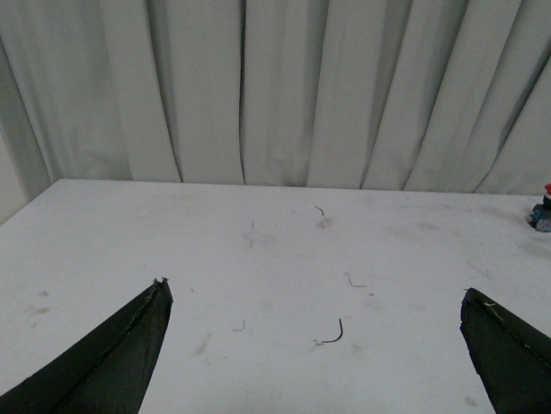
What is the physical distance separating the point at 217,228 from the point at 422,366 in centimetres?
34.9

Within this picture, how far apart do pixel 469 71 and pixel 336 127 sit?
0.22m

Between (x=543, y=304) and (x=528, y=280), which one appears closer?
(x=543, y=304)

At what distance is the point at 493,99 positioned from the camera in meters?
0.58

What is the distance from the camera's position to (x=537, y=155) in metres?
0.64

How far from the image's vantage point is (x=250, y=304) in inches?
17.32

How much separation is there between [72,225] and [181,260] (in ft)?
0.69

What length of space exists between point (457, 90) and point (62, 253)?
0.65 meters

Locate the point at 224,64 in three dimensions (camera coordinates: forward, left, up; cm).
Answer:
(55.4, 7.9, 22.0)

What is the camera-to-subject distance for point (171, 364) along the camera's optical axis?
36.5 cm

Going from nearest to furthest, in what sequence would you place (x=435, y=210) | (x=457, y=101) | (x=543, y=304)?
(x=543, y=304) → (x=457, y=101) → (x=435, y=210)

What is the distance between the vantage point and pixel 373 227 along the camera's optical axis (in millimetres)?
594

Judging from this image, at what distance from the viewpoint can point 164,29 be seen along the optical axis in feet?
1.76

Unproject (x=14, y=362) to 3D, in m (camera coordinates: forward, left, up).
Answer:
(0.364, 0.266, -0.158)

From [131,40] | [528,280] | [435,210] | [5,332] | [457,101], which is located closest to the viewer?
[5,332]

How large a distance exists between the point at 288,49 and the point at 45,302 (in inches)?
18.75

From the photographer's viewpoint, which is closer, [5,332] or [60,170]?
[5,332]

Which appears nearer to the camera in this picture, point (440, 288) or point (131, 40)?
point (440, 288)

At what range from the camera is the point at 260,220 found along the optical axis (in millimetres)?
602

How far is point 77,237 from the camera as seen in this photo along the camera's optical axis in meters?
0.55

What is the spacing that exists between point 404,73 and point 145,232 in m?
0.48

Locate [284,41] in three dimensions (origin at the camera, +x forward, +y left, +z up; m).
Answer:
(0.535, -0.013, 0.247)

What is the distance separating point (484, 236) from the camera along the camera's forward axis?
0.58 meters
